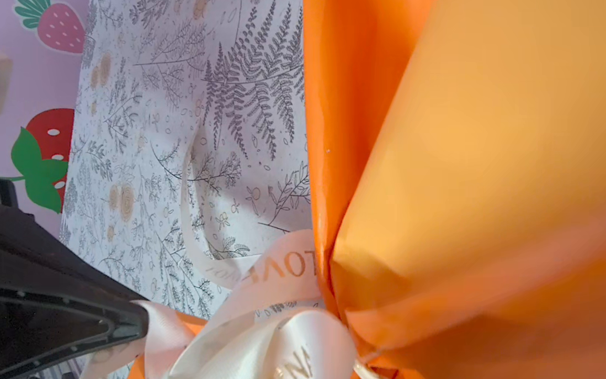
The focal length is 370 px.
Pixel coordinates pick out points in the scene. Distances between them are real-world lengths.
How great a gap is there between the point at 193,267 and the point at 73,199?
0.36m

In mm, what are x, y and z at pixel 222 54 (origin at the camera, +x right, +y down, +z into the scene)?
(-60, -97, 300)

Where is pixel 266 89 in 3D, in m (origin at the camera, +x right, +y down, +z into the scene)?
(-0.023, -0.062, 0.255)

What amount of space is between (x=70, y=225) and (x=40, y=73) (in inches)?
8.79

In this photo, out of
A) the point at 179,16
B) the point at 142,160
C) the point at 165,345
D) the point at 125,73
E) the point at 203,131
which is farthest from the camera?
the point at 125,73

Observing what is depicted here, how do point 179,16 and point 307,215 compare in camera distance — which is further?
point 179,16

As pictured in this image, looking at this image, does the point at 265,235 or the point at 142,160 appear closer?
the point at 265,235

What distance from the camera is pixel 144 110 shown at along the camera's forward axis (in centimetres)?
40.3

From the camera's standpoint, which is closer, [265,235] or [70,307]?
[70,307]

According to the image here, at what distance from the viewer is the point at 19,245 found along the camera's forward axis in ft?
0.55

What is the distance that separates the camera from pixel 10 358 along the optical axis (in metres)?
0.17

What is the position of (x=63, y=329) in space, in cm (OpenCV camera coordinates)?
(-10.6, 5.9, 17.4)

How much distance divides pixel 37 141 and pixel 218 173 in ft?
1.61

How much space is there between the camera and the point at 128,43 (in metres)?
0.45

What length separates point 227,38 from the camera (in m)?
0.30

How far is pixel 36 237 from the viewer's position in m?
0.17

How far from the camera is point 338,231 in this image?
117mm

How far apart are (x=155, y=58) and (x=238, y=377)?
0.36m

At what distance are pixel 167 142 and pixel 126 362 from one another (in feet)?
0.73

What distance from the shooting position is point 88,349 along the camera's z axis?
0.17 m

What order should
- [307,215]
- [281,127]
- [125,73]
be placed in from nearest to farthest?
[307,215], [281,127], [125,73]

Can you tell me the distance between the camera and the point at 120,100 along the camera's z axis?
455 millimetres

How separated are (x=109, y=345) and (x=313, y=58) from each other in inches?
5.79
